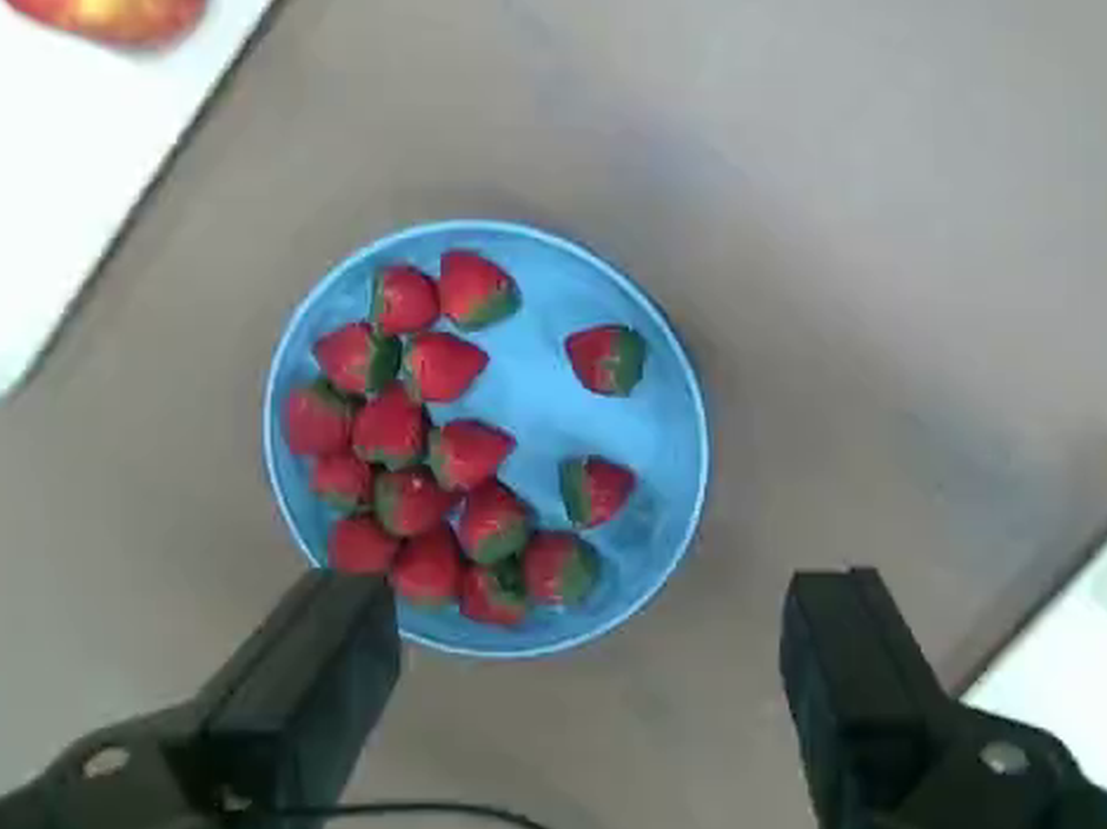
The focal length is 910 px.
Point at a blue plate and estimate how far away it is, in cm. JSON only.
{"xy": [655, 429], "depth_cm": 40.6}
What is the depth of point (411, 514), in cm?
39.6
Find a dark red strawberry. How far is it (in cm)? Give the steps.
Pixel: (608, 354)
Endpoints: (571, 360), (644, 360)
Size in pixels = 644 − 571 = 73 px
True size ≈ 3.1 cm
Depth = focal length × true size / size in pixels = 910 × 3.1 / 73 = 38.6 cm
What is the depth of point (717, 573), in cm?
42.2
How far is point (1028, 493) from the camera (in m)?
0.40
